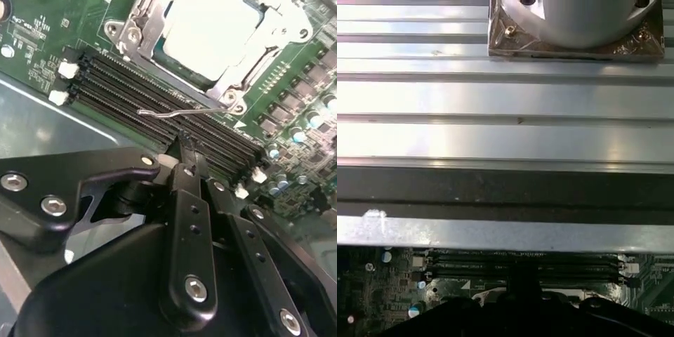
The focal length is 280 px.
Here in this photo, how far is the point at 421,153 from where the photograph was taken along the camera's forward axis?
0.799 ft

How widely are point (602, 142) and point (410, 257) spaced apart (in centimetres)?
18.3

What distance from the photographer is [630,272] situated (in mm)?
189

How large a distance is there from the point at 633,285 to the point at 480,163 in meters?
0.152

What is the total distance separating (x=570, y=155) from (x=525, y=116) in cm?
5.3

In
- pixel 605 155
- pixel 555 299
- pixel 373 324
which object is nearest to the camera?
pixel 555 299

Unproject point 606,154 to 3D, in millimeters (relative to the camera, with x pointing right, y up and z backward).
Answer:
(88, 12, -243)

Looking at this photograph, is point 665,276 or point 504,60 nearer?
point 665,276

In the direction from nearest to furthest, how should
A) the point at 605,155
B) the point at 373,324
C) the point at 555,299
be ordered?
the point at 555,299 < the point at 373,324 < the point at 605,155

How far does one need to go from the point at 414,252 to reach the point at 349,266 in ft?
0.185

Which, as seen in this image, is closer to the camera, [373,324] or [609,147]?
[373,324]

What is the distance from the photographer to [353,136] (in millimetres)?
245

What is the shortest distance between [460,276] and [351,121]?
16.6 centimetres

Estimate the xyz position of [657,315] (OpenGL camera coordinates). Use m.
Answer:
(0.111, -0.107, -0.200)

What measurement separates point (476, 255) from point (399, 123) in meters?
0.134

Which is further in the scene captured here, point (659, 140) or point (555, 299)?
point (659, 140)

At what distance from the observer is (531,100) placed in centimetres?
25.1

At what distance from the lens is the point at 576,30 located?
0.226m

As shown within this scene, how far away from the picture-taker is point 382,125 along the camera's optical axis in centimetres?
24.7

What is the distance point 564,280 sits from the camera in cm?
20.2

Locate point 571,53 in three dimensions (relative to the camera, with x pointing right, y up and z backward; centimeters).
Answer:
(5.9, 10.3, -25.0)

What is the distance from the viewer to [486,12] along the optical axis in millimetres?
262

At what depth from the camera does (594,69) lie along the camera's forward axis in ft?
0.837
